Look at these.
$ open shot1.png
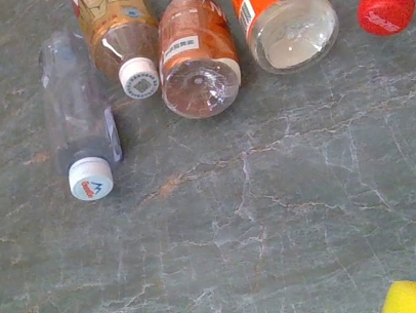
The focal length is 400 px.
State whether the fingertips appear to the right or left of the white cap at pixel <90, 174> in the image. right
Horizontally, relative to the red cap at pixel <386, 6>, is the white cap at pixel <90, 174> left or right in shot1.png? left
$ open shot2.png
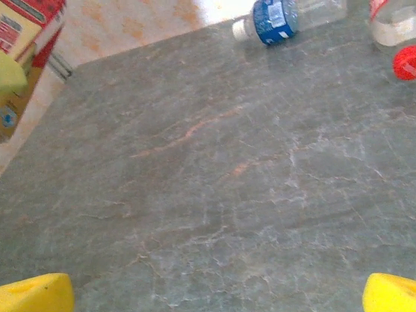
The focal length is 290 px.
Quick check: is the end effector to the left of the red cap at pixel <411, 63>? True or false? True.
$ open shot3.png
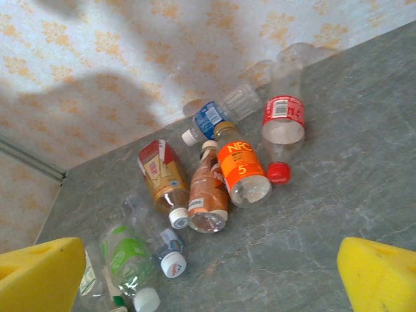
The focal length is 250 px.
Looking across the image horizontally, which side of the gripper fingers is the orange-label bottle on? right
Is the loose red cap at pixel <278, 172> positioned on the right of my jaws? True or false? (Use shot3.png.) True.
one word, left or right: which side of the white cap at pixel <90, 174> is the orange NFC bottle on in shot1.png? right
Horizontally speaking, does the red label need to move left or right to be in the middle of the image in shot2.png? right
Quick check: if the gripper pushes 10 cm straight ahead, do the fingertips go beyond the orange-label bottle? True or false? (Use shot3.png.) False.
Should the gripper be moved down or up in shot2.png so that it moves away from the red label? down
